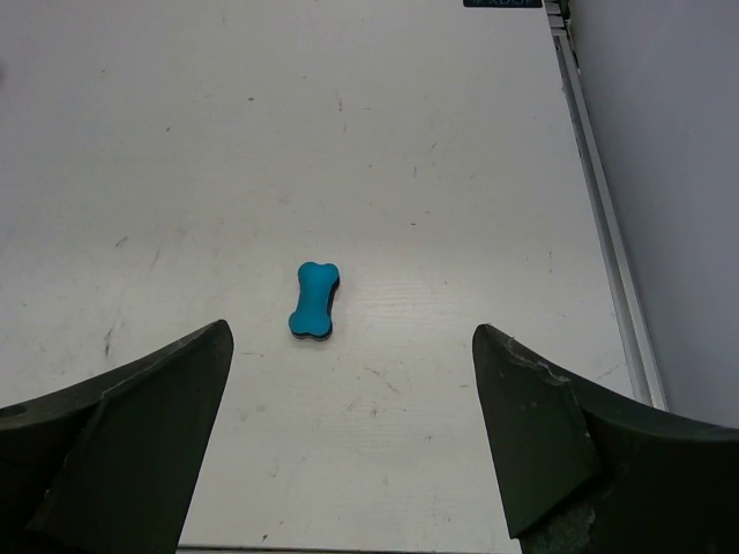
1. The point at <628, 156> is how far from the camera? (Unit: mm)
490 mm, roughly.
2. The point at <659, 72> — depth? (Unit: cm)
It's about 44.1 cm away.
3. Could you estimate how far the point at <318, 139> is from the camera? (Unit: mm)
Approximately 527 mm.
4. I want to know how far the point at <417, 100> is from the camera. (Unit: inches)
I'd say 21.7 in.
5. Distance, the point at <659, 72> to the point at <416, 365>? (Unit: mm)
It's about 375 mm.
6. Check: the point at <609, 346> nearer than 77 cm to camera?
Yes
